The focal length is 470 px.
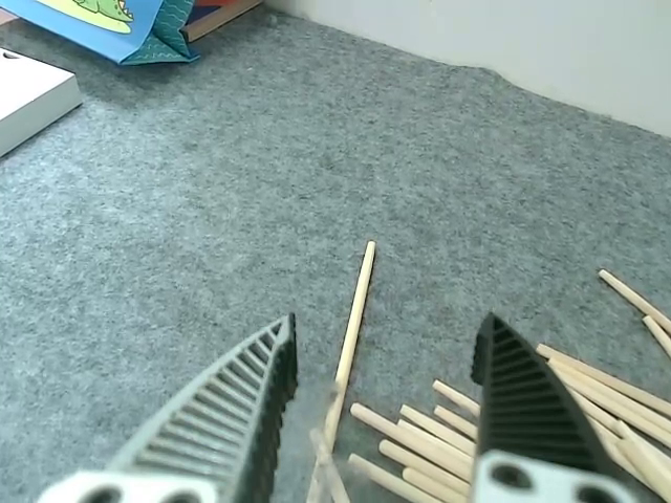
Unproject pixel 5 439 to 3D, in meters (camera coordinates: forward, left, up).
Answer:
(0.186, 0.130, -0.074)

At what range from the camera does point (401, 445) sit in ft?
0.659

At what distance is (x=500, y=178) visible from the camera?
1.078 ft

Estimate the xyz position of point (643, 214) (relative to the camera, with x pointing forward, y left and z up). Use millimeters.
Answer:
(321, -209, 25)

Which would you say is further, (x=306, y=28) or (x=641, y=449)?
(x=306, y=28)

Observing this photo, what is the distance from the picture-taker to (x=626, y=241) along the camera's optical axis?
0.989 ft

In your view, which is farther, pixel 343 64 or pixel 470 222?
pixel 343 64

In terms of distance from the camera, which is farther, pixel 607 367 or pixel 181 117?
pixel 181 117

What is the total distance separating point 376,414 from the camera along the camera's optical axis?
206mm

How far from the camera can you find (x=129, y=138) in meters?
0.315

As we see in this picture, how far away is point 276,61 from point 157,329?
0.268 m

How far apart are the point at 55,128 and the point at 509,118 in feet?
1.088

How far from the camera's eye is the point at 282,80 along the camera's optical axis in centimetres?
38.4

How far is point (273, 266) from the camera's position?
257 millimetres

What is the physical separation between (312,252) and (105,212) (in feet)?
0.394

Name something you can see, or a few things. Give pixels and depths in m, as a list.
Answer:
- flat white block (26, 94): 0.296 m
- blue picture sheet (95, 21): 0.339 m

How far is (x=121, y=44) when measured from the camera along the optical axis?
1.091ft

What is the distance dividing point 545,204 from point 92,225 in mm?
280
